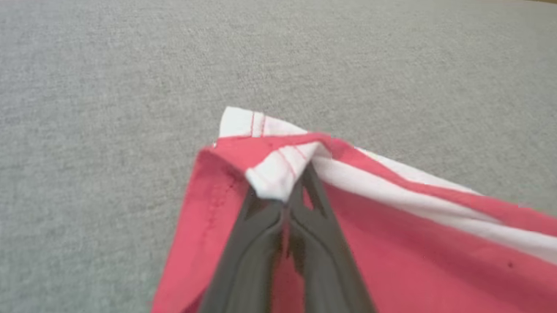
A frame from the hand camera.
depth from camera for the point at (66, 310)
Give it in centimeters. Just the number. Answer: 10.8
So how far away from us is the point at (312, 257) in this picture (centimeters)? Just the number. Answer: 7.3
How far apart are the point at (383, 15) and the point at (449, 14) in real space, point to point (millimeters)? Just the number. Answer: 75
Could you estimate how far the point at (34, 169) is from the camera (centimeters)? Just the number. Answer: 13.0
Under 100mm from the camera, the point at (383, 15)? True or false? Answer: False.
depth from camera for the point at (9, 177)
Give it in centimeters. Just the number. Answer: 12.6
